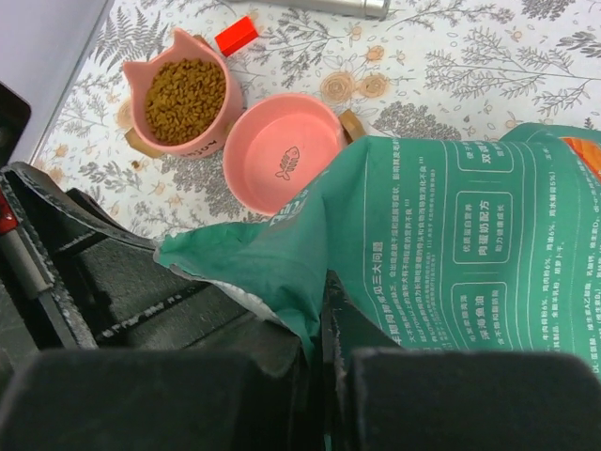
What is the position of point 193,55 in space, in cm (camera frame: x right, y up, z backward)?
(-12.3, 19.6, -47.8)

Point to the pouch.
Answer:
(521, 235)

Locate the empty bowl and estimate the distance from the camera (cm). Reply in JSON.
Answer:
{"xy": [269, 141], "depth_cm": 44.1}

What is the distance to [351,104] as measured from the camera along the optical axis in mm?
447

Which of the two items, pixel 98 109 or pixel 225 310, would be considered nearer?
pixel 225 310

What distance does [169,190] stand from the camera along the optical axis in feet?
1.653

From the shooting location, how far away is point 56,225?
0.166m

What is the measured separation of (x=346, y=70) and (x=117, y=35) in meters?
0.347

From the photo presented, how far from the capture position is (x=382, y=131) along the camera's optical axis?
0.429m

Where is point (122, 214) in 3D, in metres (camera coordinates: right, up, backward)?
(-0.222, 0.013, -0.520)

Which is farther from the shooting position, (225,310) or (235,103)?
(235,103)

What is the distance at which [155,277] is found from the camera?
0.169 meters

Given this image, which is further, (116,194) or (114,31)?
(114,31)

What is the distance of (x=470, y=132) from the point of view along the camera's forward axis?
0.399m

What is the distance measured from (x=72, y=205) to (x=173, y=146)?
323mm

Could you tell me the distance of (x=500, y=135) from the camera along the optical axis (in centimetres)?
38.9

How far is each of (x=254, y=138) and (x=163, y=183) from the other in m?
0.140

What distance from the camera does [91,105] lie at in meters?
0.574

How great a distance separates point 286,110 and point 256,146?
50 millimetres
